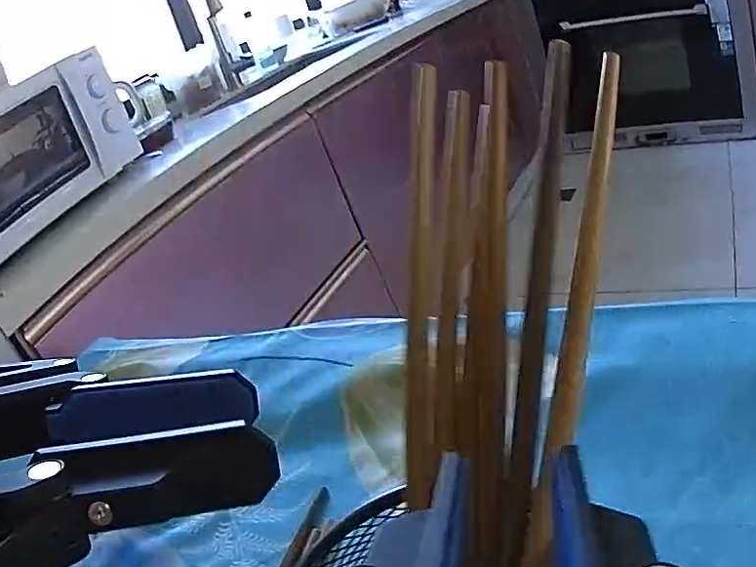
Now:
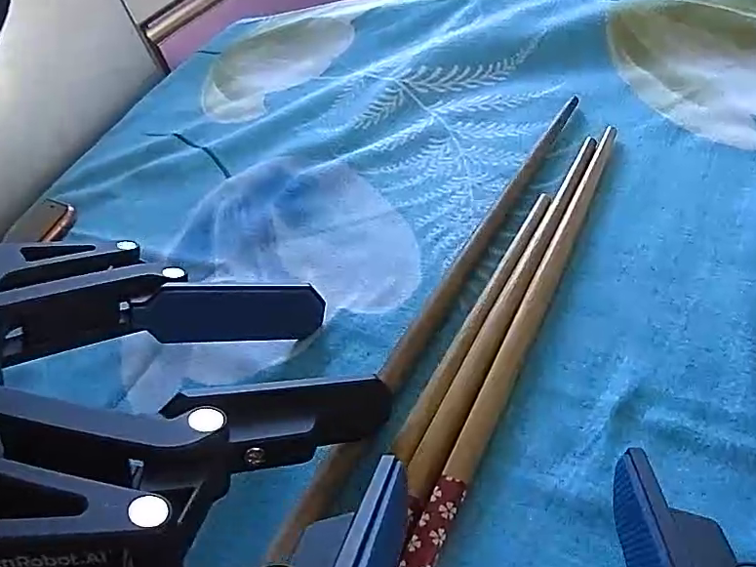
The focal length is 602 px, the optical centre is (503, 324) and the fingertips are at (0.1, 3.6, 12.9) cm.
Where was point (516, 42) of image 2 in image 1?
[278, 418]
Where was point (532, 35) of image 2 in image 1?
[289, 411]
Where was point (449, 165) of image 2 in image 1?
[231, 549]
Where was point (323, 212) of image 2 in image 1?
out of view
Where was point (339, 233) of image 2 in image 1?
out of view
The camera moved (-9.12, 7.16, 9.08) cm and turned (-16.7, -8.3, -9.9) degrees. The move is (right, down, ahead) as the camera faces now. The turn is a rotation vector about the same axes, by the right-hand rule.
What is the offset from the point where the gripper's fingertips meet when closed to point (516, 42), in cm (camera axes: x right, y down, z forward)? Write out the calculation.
Same point in image 1: (278, 418)
Lens distortion: too large to triangulate
Depth by eye ≈ 27.1 cm
Right of the camera ≈ 0.6 cm
Down from the camera ≈ -13.8 cm
From the fingertips = (right, down, depth) - fingertips = (0.6, -13.8, 27.1) - (0.1, 3.6, 12.9) = (0.5, -17.4, 14.2) cm
Between the fingers? no
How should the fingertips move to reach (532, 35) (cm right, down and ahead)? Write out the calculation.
Same point in image 1: (289, 411)
Lens distortion: too large to triangulate
Depth by eye ≈ 27.0 cm
Right of the camera ≈ 1.4 cm
Down from the camera ≈ -14.1 cm
From the fingertips = (right, down, depth) - fingertips = (1.4, -14.1, 27.0) - (0.1, 3.6, 12.9) = (1.3, -17.7, 14.1) cm
Between the fingers? no
